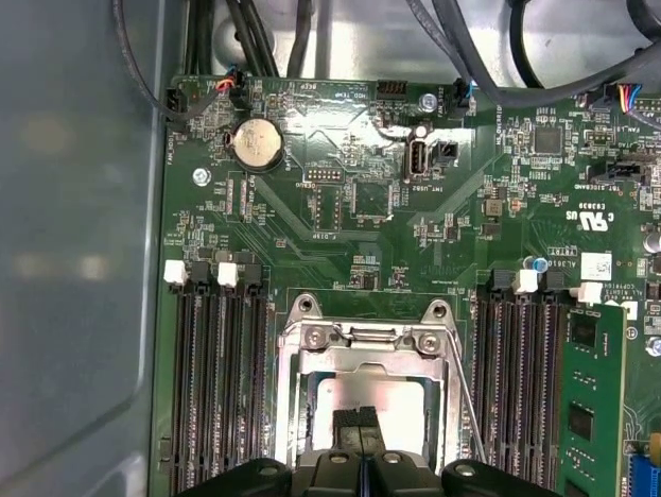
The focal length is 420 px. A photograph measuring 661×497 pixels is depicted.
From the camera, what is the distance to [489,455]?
17.1cm

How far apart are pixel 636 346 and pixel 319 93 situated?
0.171m

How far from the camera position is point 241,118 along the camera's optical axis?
180 mm

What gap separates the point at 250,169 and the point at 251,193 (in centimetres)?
1.0

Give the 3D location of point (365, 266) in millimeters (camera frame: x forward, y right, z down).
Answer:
(177, 15, 7)

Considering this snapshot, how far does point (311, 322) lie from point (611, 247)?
5.14 inches

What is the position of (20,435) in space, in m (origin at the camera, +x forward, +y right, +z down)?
(0.104, -0.078, 0.047)

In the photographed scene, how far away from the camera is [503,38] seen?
0.631 feet

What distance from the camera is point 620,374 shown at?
14.2cm

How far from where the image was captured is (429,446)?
6.66 inches

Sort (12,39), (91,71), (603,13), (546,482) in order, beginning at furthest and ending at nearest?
1. (603,13)
2. (546,482)
3. (91,71)
4. (12,39)

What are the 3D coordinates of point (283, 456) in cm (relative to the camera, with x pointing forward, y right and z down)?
(17.2, -1.9, 8.6)

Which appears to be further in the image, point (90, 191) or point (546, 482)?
point (546, 482)

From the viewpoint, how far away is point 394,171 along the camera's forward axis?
178mm

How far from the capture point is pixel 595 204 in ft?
0.580

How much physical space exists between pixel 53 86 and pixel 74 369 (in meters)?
0.081

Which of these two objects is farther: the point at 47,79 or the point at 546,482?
the point at 546,482

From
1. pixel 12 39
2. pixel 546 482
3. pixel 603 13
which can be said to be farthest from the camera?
pixel 603 13

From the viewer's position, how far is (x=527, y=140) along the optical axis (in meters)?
0.178

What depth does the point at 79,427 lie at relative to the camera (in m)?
0.128

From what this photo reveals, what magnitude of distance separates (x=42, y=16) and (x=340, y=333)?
0.137 m

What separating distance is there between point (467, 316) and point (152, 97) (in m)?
0.149
